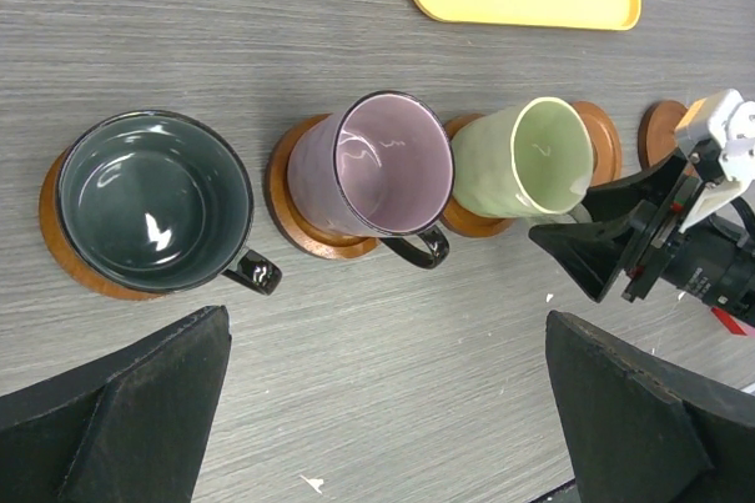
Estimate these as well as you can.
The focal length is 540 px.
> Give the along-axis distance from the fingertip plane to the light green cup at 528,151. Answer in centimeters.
26.7
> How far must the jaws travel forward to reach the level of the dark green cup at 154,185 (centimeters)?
16.3
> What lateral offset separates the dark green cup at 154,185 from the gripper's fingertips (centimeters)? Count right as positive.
-14.6
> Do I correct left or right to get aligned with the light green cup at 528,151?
right
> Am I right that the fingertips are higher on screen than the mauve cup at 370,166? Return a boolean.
false
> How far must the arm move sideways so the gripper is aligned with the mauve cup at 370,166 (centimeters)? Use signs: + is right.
-1.6
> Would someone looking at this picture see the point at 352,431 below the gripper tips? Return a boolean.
true
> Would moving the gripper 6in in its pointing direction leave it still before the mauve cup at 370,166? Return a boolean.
true
